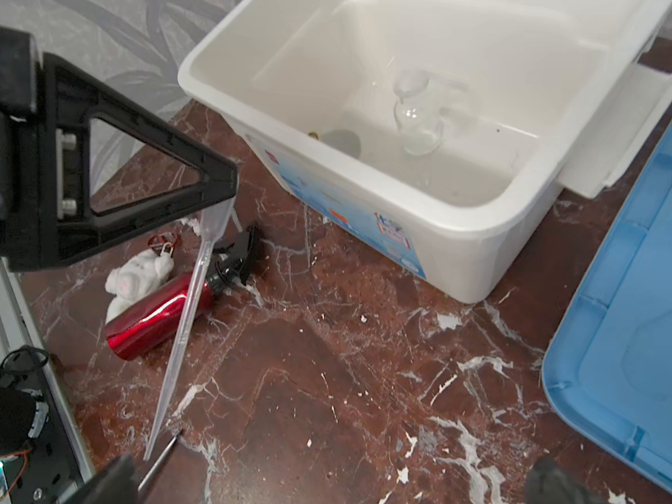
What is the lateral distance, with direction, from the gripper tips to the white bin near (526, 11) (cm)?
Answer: Right 17.0 cm
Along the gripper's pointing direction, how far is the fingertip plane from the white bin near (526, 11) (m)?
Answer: 0.307 m
